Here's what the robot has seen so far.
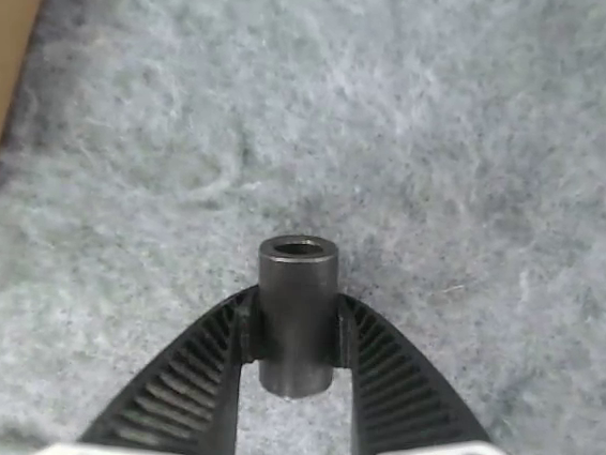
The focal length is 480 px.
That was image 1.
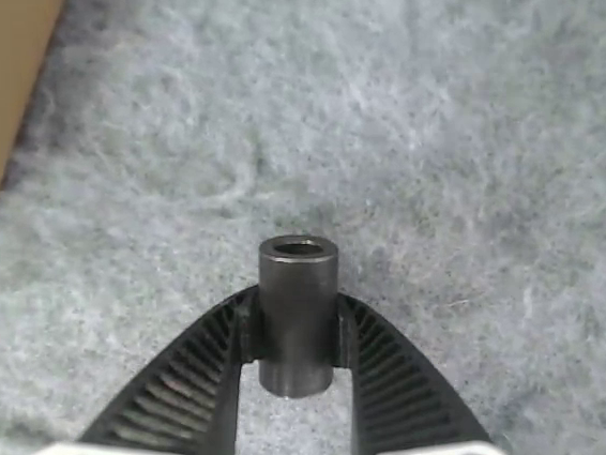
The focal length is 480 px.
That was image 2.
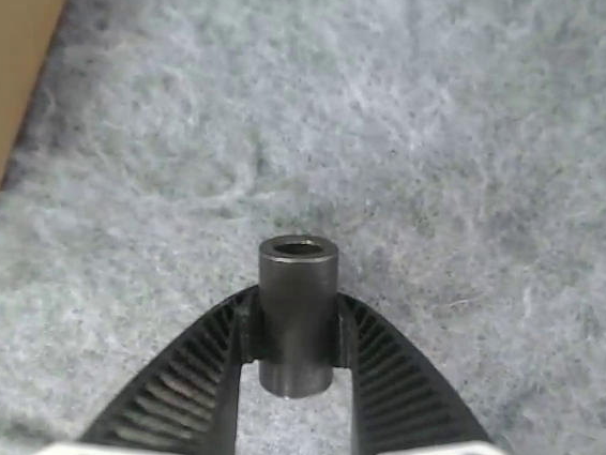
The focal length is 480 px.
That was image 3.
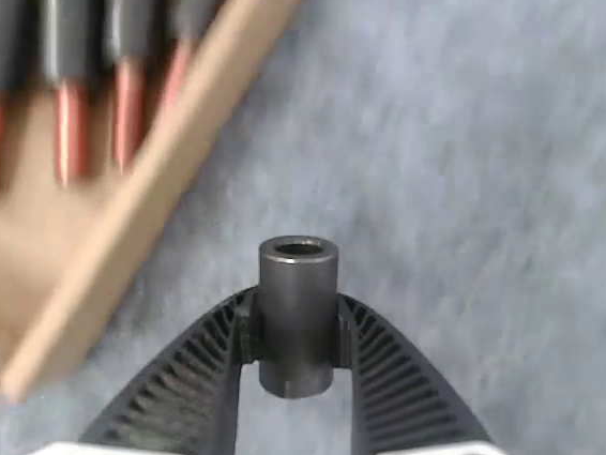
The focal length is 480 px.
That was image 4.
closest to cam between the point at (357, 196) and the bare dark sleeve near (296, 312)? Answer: bare dark sleeve near (296, 312)
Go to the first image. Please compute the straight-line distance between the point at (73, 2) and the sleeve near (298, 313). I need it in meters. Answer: 0.091
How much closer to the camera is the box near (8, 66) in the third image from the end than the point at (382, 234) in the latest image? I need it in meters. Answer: 0.049
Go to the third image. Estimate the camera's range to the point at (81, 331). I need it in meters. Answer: 0.135
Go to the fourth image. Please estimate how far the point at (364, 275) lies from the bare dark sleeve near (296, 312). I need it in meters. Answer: 0.049
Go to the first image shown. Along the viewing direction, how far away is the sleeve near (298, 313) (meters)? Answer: 0.111
